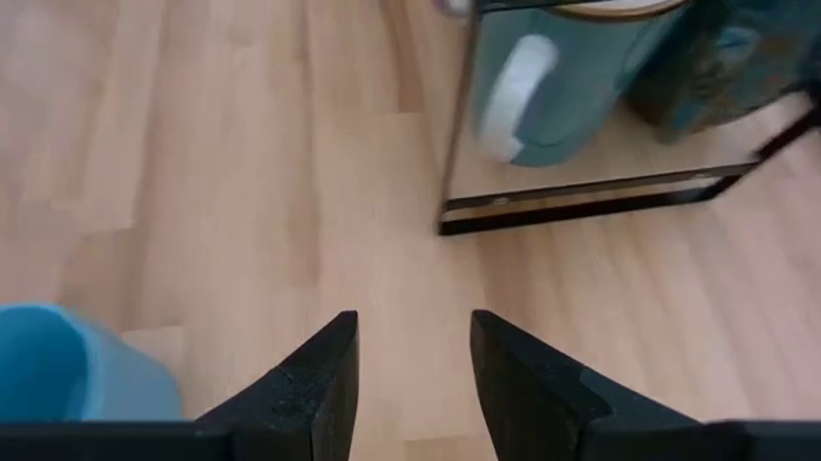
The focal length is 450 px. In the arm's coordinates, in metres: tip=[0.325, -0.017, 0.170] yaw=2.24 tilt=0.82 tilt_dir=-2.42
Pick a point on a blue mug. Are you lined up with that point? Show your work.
Blue mug: at (36, 365)
Going straight down, the gripper lands at: (412, 413)
Gap right in the image ≈ -0.207 m
Gap up in the image ≈ 0.019 m
Image right, in the arm's axes = (cos(yaw), sin(yaw)) = (cos(2.24), sin(2.24)) = (-0.620, 0.784)
Image up, in the arm's axes = (-sin(yaw), cos(yaw)) = (-0.784, -0.620)
Move = gap right × image right + gap up × image up = -0.207 × (-0.620, 0.784) + 0.019 × (-0.784, -0.620) = (0.113, -0.174) m
New position = tip + move = (0.325, -0.017) + (0.113, -0.174) = (0.438, -0.191) m
Distance to move = √(0.113² + (-0.174)²) = 0.207 m
Lined up (within 0.02 m)? 0.207 ≥ 0.02, so no
